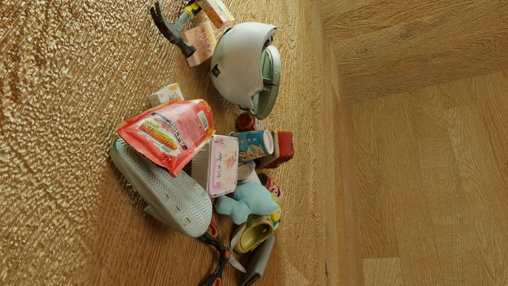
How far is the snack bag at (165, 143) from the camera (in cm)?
67.8
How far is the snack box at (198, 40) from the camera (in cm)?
94.6
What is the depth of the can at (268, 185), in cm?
116.4
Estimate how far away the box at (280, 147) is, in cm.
112.3
